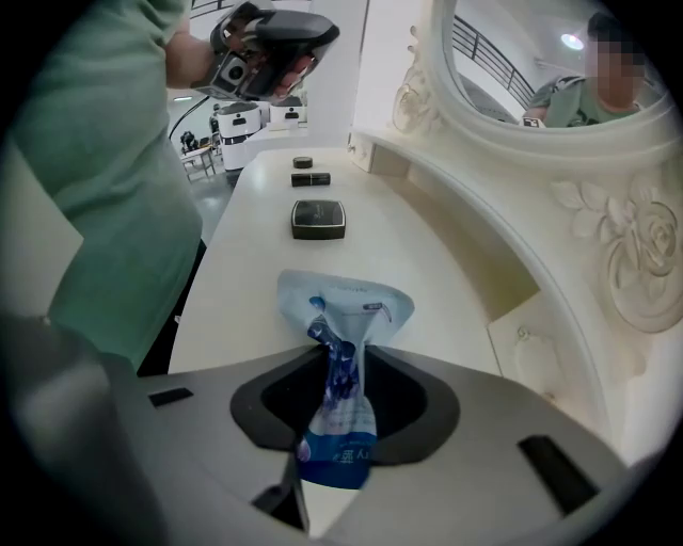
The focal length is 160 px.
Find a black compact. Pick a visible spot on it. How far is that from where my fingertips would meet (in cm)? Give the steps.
Where the fingertips would meet: pixel (334, 343), depth: about 10.7 cm
Black compact: pixel (316, 221), depth: about 18.4 cm
Ahead = object depth - fingertip depth = 18.4 - 10.7 = 7.7 cm
Right of the fingertips: about -2.6 cm
Down from the fingertips: about -10.8 cm
Total distance = sqrt(ahead^2 + right^2 + down^2) = sqrt(7.7^2 + (-2.6)^2 + (-10.8)^2) = 13.5 cm
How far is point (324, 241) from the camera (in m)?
0.19
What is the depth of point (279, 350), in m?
0.11
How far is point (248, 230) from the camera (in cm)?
19.0
